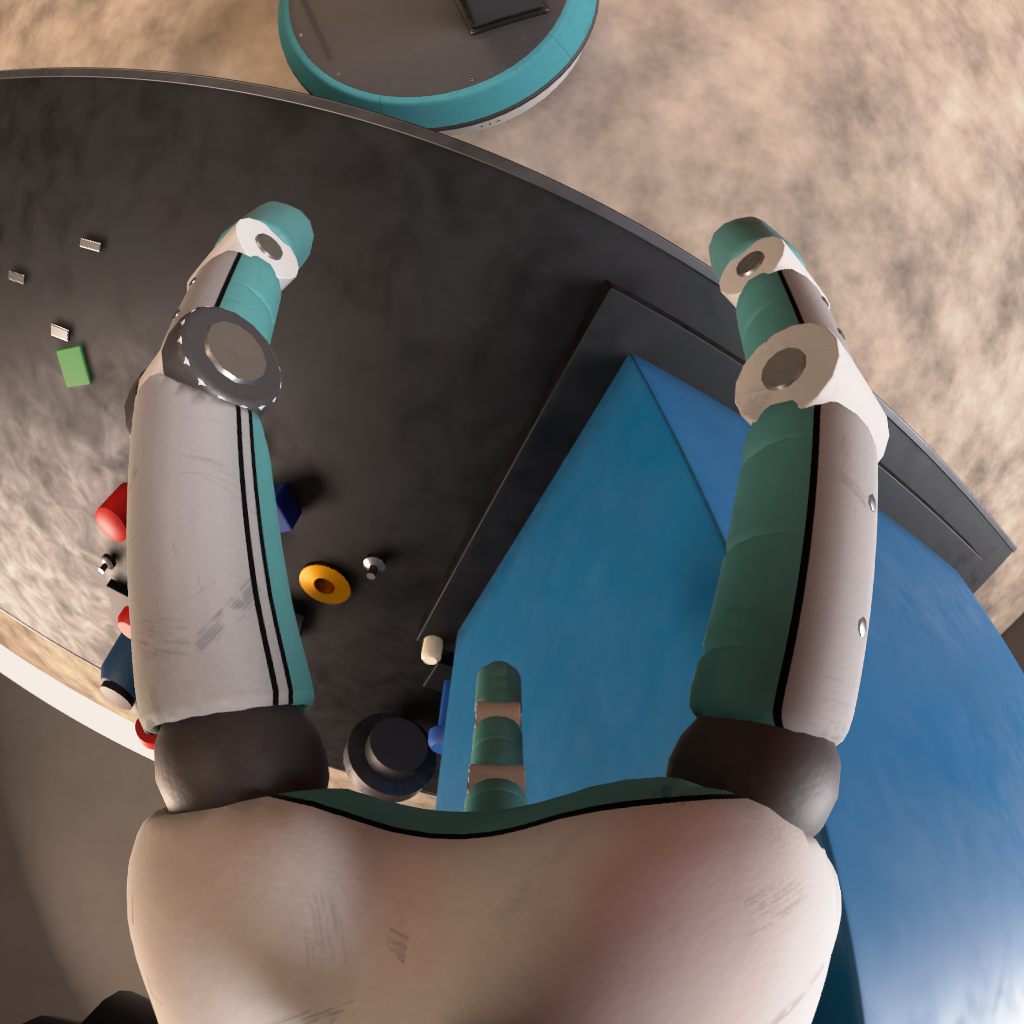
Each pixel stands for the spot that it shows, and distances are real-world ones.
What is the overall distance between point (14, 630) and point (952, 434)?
5.249 meters

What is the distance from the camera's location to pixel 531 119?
85.7cm

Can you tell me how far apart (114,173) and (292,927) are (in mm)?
574

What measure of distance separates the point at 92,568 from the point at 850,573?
36.36 inches

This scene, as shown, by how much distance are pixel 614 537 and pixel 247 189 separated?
1.339 feet

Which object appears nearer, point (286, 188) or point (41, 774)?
point (286, 188)

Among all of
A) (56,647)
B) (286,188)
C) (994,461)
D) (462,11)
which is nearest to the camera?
(286,188)

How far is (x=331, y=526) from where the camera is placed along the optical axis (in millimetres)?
543

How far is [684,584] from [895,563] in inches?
10.54

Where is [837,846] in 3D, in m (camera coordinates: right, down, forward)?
(0.088, 0.090, 0.094)

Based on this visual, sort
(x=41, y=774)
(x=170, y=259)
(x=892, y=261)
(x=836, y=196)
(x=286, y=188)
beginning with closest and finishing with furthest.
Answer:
(x=286, y=188)
(x=170, y=259)
(x=836, y=196)
(x=892, y=261)
(x=41, y=774)

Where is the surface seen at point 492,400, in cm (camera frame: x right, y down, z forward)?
(-1.8, -10.1, 44.9)

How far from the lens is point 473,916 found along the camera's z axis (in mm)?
29

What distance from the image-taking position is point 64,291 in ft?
1.181

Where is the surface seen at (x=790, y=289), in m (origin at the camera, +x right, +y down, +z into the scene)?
(0.045, -0.036, 0.067)

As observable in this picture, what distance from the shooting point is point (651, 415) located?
0.999 ft

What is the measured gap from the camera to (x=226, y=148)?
30.1cm

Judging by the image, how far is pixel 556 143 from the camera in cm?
88.9

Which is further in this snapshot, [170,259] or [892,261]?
[892,261]

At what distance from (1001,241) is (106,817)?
6099 millimetres

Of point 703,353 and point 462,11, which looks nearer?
point 703,353

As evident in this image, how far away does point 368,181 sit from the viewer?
0.330m

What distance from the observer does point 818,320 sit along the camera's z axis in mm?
61
